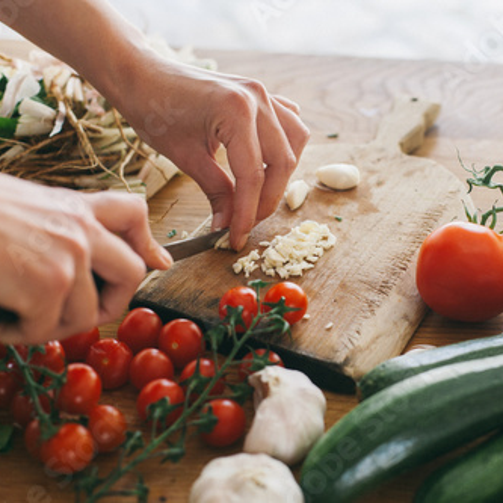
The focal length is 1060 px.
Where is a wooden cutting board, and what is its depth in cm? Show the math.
Pixel: (357, 262)
Opposite edges: (203, 322), (444, 168)
Span in pixels = sqrt((444 - 203)**2 + (322 - 168)**2) = 286 px
Actual span ~ 19.3 cm
Depth = focal length * actual span / span in pixels = 1060 * 19.3 / 286 = 71.5 cm
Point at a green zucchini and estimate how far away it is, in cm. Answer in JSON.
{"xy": [455, 408], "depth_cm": 54.9}
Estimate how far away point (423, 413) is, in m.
0.547
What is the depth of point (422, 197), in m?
0.785
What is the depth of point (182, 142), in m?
0.716
